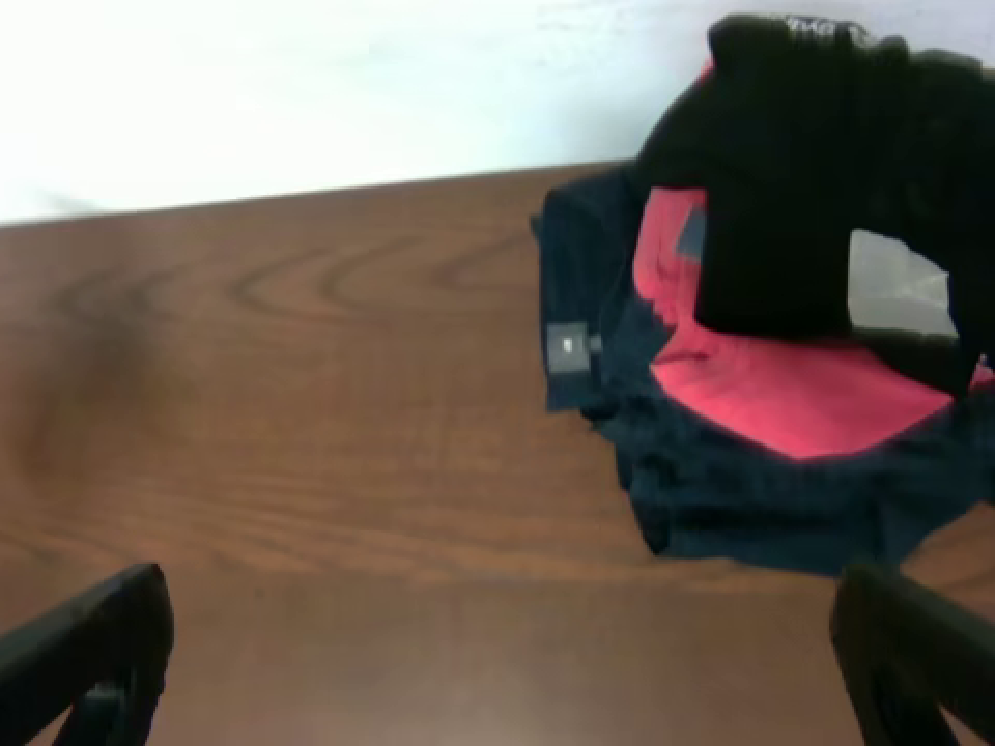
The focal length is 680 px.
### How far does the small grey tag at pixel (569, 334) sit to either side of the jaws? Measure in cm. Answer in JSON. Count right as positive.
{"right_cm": 4.9}

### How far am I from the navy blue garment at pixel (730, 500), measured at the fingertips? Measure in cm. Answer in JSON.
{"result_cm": 35.8}

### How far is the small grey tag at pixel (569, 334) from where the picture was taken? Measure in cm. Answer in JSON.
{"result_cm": 47.6}

